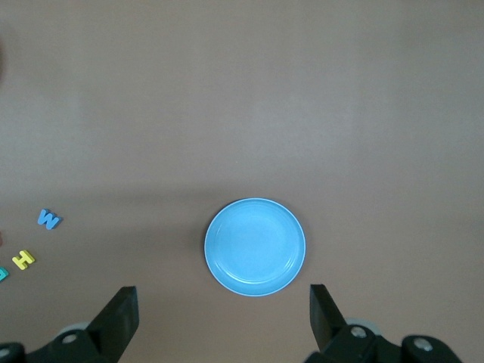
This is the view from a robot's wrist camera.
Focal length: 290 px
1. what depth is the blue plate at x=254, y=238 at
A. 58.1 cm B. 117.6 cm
A
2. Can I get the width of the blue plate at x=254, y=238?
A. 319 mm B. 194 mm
B
